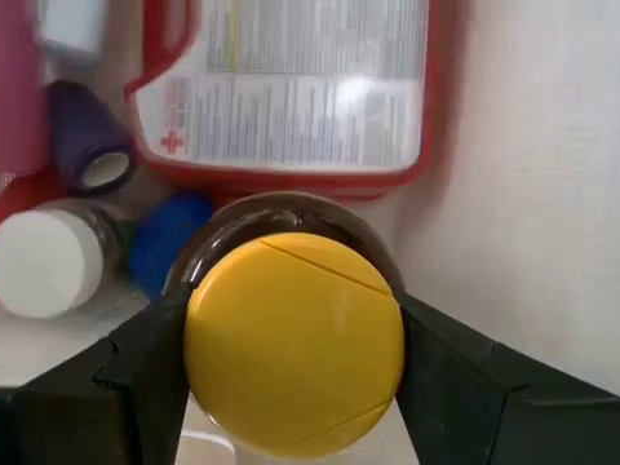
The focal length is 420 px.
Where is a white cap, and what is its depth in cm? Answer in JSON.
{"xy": [44, 256], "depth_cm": 19.9}
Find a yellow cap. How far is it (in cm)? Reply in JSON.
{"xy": [295, 328], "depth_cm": 8.9}
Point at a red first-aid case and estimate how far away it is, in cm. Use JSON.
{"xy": [171, 31], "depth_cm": 22.3}
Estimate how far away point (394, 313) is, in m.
0.089
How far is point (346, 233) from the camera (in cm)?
11.0
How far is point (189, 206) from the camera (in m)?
0.238
